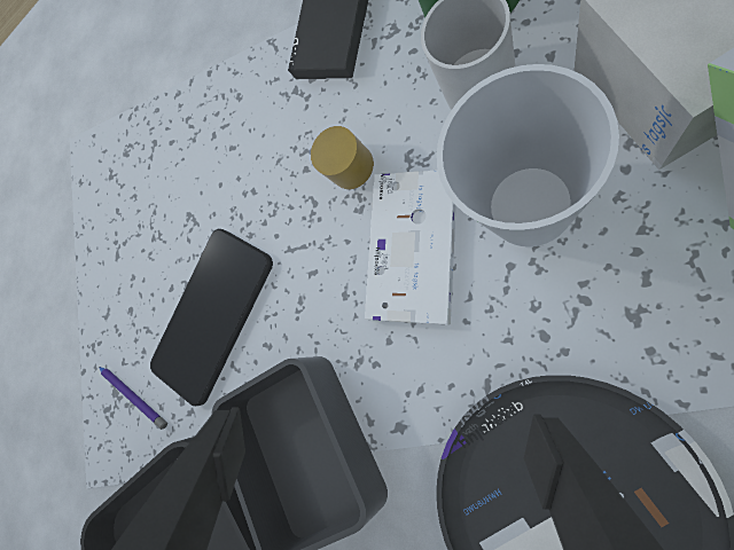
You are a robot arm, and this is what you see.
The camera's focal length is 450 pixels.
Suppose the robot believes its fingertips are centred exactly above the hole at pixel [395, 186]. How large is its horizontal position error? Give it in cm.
around 14.6 centimeters
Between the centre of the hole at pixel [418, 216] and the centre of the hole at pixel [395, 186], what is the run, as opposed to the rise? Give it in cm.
around 3.0 centimeters
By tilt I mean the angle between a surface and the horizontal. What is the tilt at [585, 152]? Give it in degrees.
around 83 deg
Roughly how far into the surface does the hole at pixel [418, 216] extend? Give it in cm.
around 0.4 centimeters
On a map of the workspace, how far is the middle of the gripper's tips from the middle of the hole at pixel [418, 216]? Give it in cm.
around 11.8 centimeters
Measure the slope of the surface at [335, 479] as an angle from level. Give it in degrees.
around 0 deg
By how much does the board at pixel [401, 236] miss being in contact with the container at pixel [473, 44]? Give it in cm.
around 4.0 centimeters
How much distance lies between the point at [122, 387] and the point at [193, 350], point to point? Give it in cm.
around 8.7 centimeters
